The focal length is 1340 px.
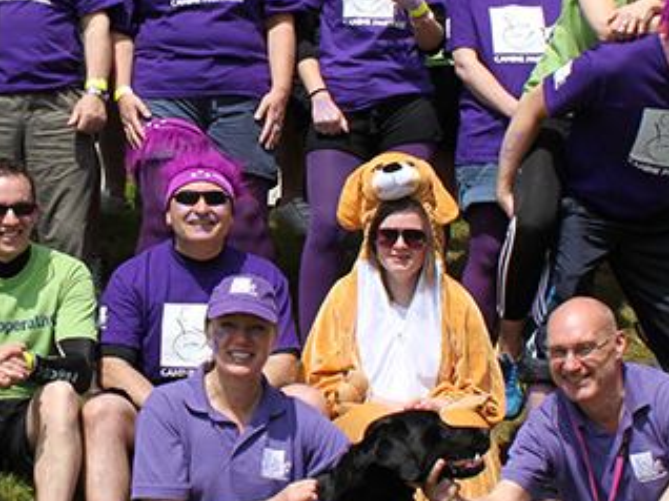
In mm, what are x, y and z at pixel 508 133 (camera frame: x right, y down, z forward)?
(634, -432, 4990)

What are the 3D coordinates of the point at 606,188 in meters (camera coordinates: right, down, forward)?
(0.96, -0.23, 4.89)

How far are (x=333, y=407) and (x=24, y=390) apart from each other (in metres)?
1.08

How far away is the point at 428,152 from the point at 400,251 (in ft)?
3.31

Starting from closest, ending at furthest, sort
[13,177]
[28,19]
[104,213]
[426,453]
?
[426,453] → [13,177] → [28,19] → [104,213]

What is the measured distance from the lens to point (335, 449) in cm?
398

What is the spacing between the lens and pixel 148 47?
5.41 meters

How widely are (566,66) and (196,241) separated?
4.79 feet

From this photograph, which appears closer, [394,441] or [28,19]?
[394,441]

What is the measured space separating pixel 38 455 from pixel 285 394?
2.77ft

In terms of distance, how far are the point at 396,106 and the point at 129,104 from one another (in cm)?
108

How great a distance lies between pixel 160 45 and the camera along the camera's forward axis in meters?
5.39

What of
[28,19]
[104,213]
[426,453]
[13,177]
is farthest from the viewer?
[104,213]

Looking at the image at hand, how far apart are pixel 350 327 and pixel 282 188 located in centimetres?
251

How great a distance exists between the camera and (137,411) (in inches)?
171

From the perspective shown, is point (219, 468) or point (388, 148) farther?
point (388, 148)

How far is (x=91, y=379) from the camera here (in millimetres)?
4389

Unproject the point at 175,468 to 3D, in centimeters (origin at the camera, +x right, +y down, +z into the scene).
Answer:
(-45, 61, 378)

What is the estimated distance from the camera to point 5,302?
4472mm

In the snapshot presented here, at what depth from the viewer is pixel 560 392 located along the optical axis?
415 centimetres

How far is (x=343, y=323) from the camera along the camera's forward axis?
4509 mm

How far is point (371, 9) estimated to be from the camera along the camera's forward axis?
5.53 m

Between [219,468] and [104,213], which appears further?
[104,213]
